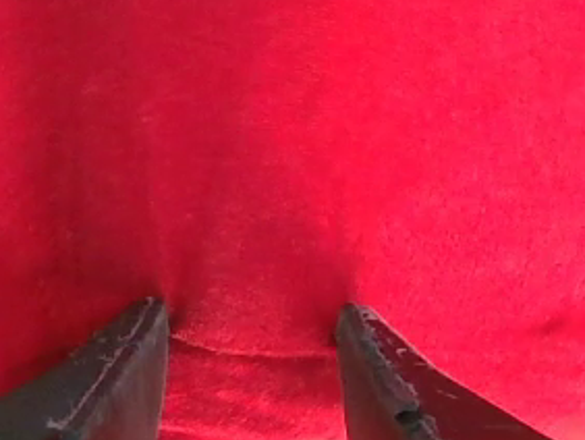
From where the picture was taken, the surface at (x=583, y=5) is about 12.9 cm away.
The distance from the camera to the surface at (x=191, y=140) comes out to 13.0 cm.
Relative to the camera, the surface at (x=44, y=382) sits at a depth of 9.9 cm.
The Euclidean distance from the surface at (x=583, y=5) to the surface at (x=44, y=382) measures 9.9 cm.
